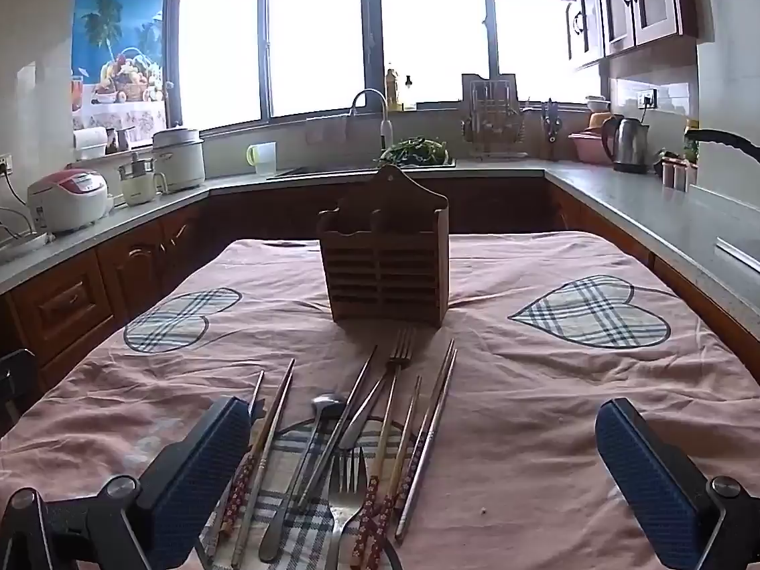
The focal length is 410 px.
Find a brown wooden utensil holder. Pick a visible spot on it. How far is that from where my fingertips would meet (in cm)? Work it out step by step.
Where the fingertips would meet: at (425, 393), depth ≈ 12.9 cm
Brown wooden utensil holder: at (385, 262), depth ≈ 47.4 cm
Ahead = object depth − fingertip depth = 47.4 − 12.9 = 34.5 cm
Right of the fingertips ≈ -4.4 cm
Down from the fingertips ≈ -5.5 cm
Total distance = √(ahead² + right² + down²) = √(34.5² + (-4.4)² + (-5.5)²) = 35.2 cm
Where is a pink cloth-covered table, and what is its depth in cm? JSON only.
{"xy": [547, 423], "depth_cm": 30.6}
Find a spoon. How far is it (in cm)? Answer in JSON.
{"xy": [272, 541], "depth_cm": 21.4}
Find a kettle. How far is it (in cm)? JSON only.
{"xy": [628, 142], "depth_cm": 143.1}
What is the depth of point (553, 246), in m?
0.74
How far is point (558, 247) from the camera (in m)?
0.73
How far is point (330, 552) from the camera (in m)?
0.21
